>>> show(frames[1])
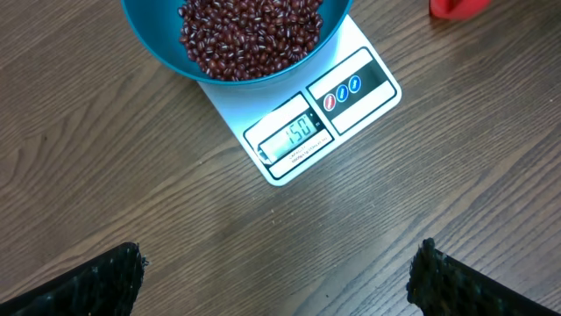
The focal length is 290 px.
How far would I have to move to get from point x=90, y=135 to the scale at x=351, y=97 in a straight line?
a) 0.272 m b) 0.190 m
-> a)
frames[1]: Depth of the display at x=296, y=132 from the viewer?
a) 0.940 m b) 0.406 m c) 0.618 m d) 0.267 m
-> d)
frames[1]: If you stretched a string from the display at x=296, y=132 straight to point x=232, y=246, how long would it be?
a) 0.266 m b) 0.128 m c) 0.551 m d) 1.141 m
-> b)
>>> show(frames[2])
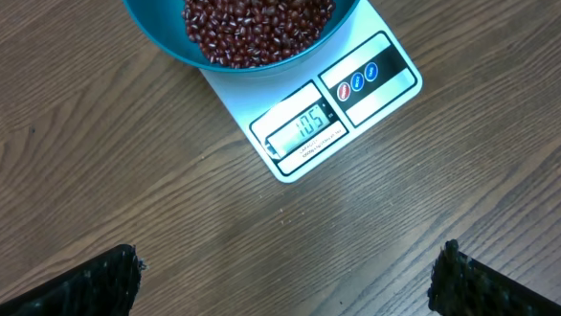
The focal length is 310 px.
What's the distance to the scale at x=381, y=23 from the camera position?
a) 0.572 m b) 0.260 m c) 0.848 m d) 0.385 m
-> b)
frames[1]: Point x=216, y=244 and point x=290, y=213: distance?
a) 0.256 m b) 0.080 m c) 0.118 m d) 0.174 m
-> b)
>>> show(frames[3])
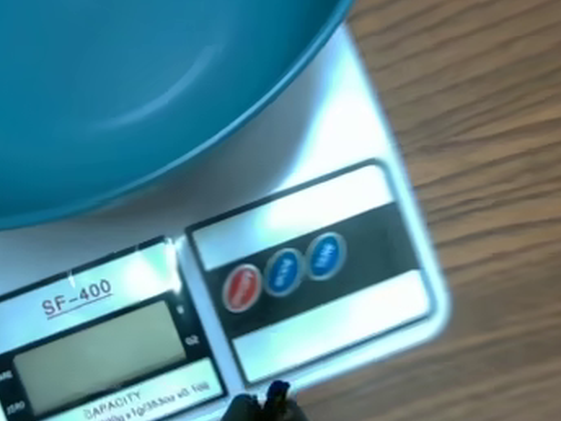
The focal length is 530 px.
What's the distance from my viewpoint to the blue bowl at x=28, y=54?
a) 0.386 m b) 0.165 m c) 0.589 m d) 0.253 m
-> b)
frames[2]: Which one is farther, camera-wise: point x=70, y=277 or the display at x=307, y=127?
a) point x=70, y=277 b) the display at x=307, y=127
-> b)
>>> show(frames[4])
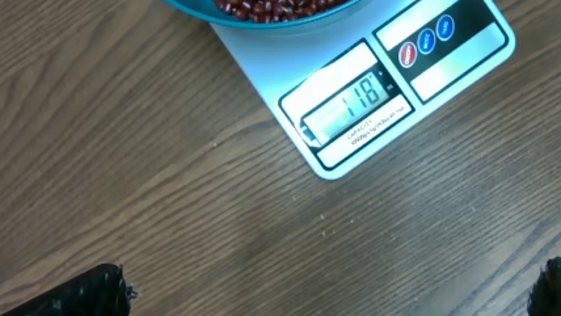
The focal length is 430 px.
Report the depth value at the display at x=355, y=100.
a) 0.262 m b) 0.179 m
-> a)
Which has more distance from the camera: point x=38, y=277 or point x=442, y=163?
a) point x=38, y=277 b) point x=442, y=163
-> a)
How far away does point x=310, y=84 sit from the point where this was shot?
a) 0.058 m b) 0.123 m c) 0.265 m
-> c)
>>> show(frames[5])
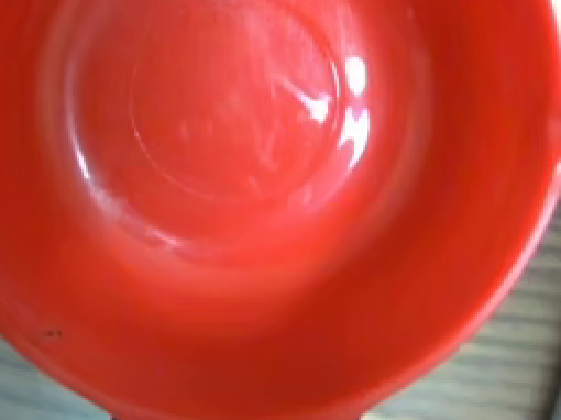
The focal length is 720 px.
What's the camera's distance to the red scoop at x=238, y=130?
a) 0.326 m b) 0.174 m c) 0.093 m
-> c)
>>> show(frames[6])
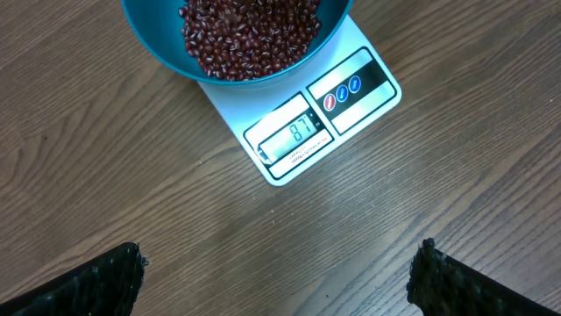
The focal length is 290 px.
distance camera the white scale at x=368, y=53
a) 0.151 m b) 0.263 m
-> b)
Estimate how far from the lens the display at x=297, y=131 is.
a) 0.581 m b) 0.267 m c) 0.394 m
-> b)
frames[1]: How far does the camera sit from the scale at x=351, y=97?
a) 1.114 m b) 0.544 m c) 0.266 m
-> c)
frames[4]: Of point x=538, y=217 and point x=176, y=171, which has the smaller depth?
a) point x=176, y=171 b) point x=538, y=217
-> b)
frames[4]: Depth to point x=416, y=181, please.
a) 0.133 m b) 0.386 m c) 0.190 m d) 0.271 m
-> d)
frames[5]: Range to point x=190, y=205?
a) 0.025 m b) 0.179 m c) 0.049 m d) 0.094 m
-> d)
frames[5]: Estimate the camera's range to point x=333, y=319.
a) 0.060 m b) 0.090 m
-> b)
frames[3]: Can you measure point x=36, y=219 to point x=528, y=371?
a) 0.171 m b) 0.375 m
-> a)
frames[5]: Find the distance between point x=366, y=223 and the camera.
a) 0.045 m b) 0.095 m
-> b)
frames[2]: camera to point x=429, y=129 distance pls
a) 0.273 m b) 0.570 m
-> a)
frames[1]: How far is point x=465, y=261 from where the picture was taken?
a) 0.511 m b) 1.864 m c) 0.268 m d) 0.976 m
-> c)
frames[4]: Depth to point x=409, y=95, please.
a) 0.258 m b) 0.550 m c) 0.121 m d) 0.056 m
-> a)
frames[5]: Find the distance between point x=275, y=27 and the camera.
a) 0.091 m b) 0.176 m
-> a)
